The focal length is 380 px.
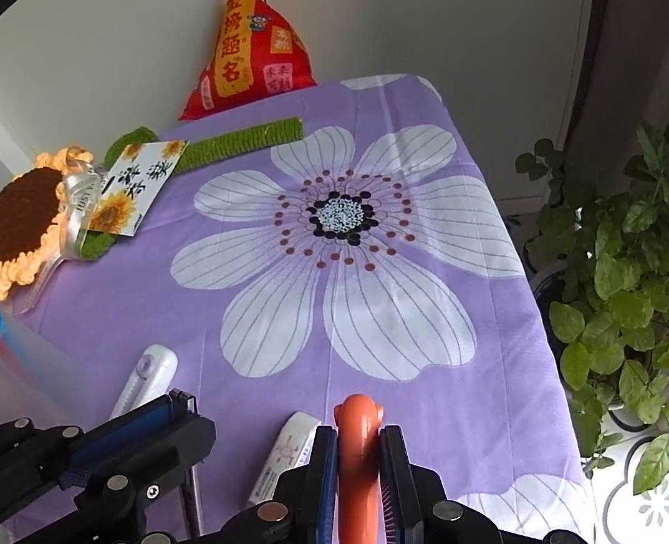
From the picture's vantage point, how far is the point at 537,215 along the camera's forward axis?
873 mm

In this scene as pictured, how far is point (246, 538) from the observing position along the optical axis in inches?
2.46

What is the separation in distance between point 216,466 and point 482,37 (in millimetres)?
691

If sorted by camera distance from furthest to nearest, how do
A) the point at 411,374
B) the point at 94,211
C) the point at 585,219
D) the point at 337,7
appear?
1. the point at 337,7
2. the point at 585,219
3. the point at 94,211
4. the point at 411,374

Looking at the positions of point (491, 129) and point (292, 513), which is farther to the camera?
point (491, 129)

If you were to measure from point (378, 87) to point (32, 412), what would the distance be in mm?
416

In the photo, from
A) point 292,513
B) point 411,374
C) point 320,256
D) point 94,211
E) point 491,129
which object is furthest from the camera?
point 491,129

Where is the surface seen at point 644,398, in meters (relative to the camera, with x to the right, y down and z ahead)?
(0.345, 0.124, 0.306)

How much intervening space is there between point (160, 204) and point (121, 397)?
191 mm

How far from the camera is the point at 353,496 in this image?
0.105 metres

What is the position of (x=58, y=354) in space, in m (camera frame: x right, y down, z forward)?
(-0.194, 0.048, 0.214)

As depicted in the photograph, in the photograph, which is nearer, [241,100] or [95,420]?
[95,420]

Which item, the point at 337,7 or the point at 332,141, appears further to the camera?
the point at 337,7

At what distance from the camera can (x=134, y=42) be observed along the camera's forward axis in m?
0.476

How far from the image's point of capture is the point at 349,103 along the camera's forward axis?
0.368 meters

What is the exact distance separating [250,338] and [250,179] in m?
0.151

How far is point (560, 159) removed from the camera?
0.480m

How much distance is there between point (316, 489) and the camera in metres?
0.080

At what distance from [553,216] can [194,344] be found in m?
0.487

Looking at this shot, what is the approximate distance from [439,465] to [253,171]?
27.4cm

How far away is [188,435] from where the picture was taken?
0.396 ft

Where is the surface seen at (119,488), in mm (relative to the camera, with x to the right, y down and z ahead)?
(-65, 59, 86)

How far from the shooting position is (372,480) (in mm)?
107
